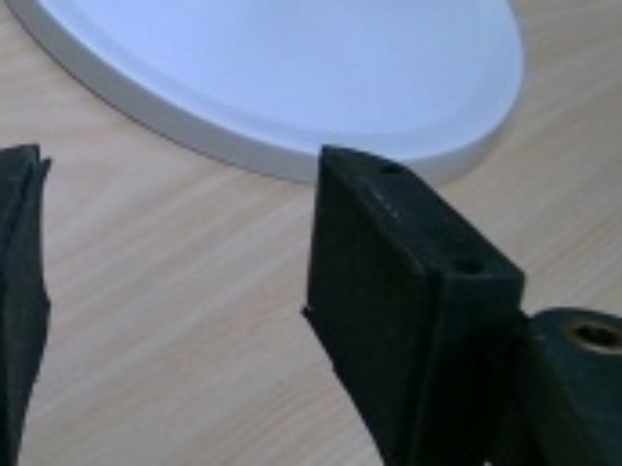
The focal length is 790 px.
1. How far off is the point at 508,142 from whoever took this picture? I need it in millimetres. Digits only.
305
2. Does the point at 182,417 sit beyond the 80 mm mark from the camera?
yep
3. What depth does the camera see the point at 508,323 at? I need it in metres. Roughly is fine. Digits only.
0.08
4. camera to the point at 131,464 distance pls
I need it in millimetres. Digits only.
169
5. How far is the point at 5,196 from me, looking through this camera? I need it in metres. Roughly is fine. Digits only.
0.09
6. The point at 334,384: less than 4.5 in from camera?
nope
